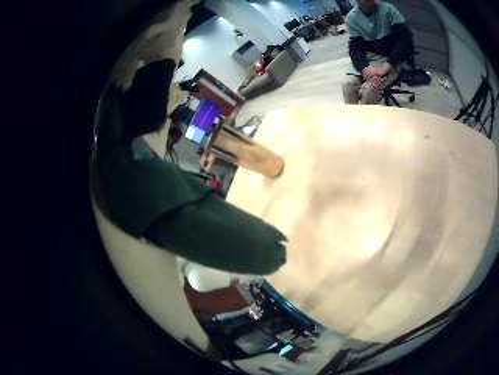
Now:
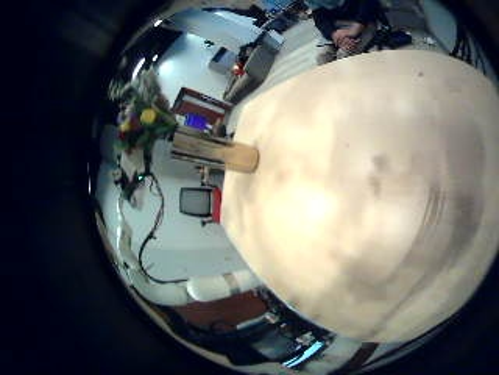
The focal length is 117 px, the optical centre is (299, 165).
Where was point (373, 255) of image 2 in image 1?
[367, 255]
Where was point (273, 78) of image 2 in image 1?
[291, 86]
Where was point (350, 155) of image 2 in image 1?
[362, 184]
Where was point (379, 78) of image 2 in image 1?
[395, 133]
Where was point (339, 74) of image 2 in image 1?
[365, 118]
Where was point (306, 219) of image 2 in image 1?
[321, 224]
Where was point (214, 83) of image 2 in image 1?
[233, 74]
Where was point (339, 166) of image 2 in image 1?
[353, 190]
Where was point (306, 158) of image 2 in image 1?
[329, 179]
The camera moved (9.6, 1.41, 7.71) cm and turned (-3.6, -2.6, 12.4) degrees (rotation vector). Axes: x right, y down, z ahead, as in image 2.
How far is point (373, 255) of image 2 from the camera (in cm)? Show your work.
Match in image 1: (367, 255)
Lens distortion: too large to triangulate
Estimated depth ≈ 14.3 cm
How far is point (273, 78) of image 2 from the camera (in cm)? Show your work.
Match in image 1: (291, 86)
Lens distortion: too large to triangulate
Estimated depth ≈ 206.0 cm
